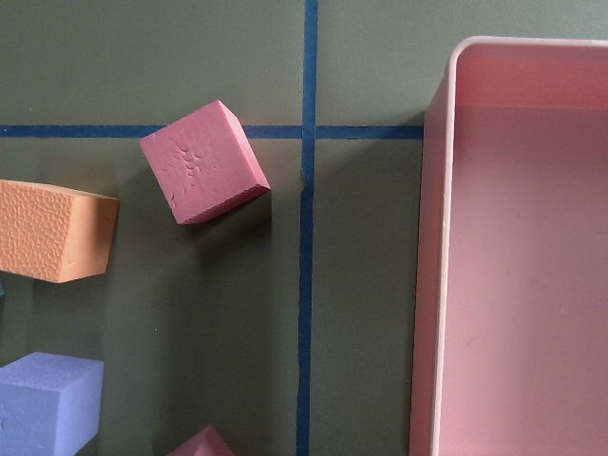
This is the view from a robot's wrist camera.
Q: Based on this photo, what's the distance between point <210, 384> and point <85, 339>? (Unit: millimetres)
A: approx. 108 mm
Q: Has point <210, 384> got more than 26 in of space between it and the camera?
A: nope
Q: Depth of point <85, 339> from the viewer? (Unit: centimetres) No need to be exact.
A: approx. 36 cm
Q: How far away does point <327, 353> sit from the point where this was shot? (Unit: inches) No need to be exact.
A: approx. 14 in
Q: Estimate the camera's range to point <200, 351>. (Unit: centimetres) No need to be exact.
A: approx. 35 cm
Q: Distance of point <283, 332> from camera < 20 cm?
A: nope
